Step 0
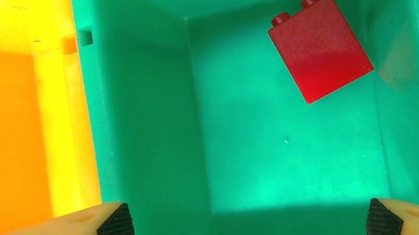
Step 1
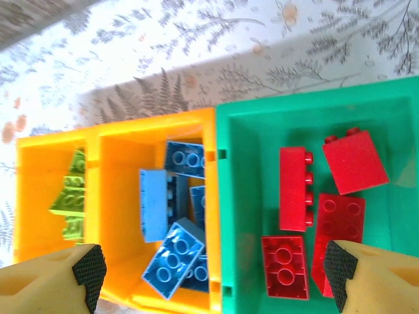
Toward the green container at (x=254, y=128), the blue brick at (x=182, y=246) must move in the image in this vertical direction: up.
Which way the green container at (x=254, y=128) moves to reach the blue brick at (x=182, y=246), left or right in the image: left.
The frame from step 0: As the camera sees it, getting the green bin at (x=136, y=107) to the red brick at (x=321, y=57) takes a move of 0.076 metres right, 0.021 metres up and 0.013 metres forward.
